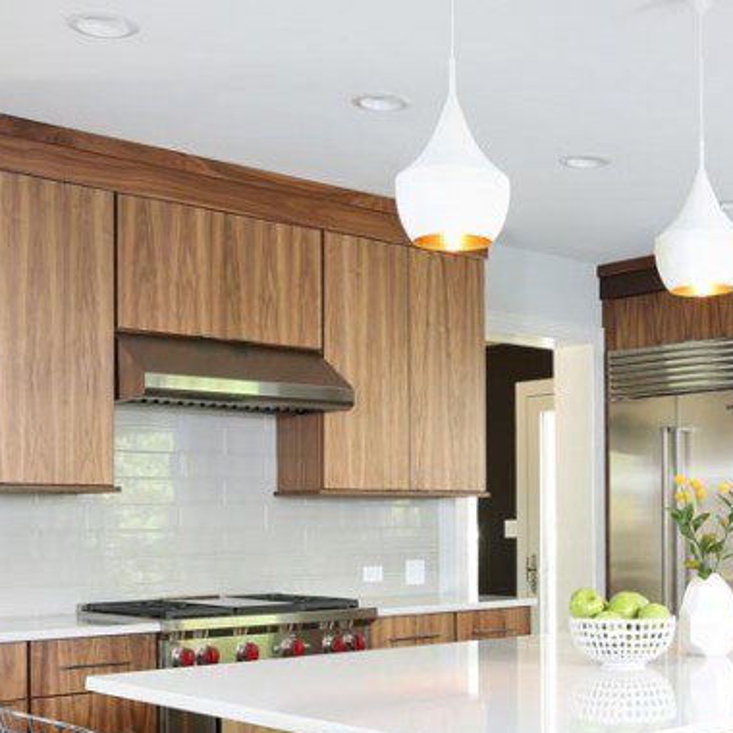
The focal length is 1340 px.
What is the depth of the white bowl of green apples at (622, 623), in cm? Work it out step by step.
Edges: (568, 626), (677, 626)
True size ~ 23.6 cm
Apparent size = 677 - 568 = 109 px
Distance = focal length * true size / apparent size = 1340 * 23.6 / 109 = 290.1 cm
